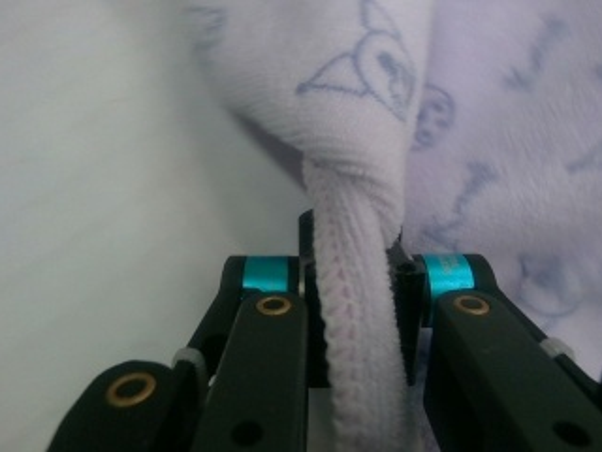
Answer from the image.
Q: please estimate depth for the printed cloth at (565,113)
A: approximately 136 mm
Q: In this image, which is closer: the spot at (552,40) or the spot at (412,183)?
A: the spot at (412,183)
Q: How far into the scene is the spot at (364,193), counting from the camera?
A: approximately 87 mm
Q: camera to the spot at (454,375) distance pls
A: approximately 65 mm
Q: Is the spot at (586,115) or is the spot at (409,283) the farther one from the camera?
A: the spot at (586,115)
Q: The spot at (471,46) is how far from the camera?
A: approximately 144 mm
